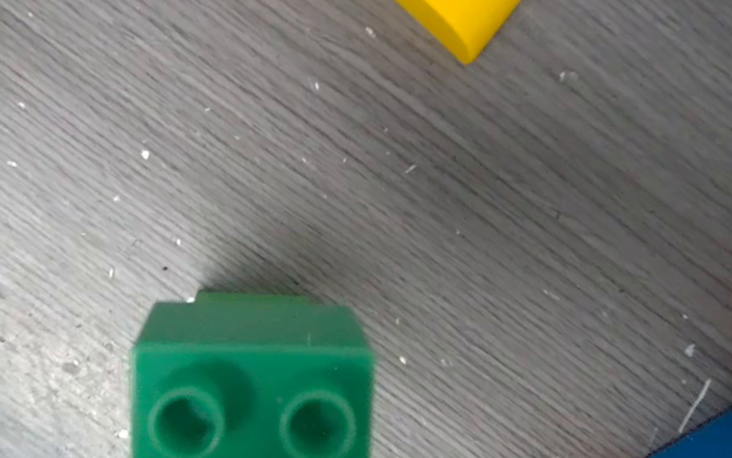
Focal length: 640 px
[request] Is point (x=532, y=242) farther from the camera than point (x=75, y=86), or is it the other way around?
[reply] point (x=532, y=242)
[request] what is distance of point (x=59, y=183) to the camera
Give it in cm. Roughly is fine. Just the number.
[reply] 16
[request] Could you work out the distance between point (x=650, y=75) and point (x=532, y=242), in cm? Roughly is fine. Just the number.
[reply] 5
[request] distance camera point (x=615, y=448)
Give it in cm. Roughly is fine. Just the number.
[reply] 20
